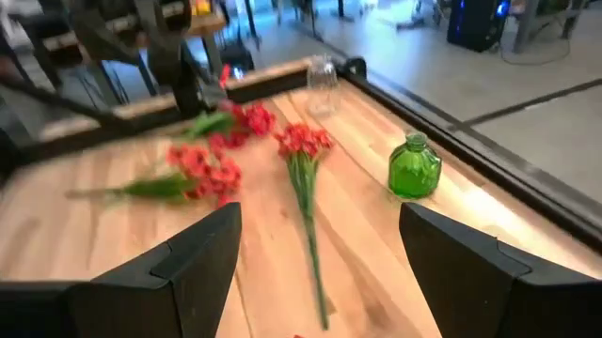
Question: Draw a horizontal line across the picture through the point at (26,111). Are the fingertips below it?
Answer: yes

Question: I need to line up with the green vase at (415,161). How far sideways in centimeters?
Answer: right: 12.3 cm

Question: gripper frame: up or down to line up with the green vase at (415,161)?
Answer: down

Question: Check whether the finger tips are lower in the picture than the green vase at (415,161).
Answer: yes

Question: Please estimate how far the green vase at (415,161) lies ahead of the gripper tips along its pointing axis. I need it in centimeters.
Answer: 23.4 cm

